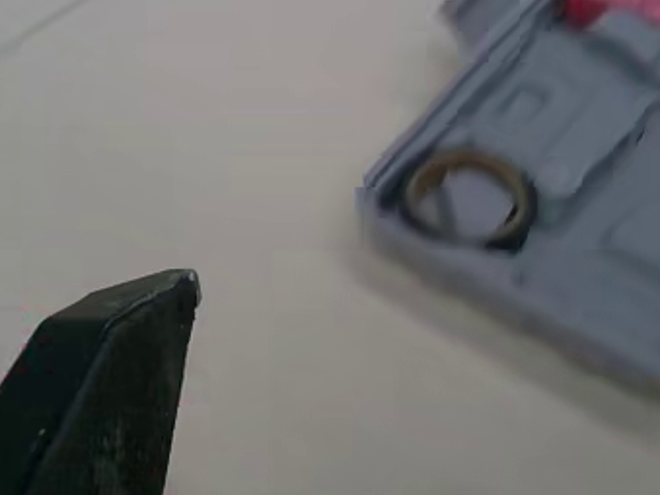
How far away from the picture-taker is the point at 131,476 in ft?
0.255

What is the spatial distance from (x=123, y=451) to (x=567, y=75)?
0.802 feet

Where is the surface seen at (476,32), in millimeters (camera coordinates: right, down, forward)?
(53, -78, 271)

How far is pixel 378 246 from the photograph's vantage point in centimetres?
25.9

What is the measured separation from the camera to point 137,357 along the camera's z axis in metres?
0.081

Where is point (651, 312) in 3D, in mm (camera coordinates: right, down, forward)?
(95, 19, 218)

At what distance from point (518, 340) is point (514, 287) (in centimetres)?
2.2

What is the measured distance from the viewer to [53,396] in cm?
6.7

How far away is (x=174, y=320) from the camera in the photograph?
96mm

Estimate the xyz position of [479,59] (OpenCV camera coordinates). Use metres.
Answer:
(0.054, -0.067, 0.267)

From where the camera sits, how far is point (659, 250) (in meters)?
0.228

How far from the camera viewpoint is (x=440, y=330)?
0.780ft

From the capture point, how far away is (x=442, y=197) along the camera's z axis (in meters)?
0.244

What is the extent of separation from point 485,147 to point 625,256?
0.197ft

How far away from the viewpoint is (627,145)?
0.253 meters

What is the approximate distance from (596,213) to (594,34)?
7.7 centimetres

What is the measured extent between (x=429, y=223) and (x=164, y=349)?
0.516 feet
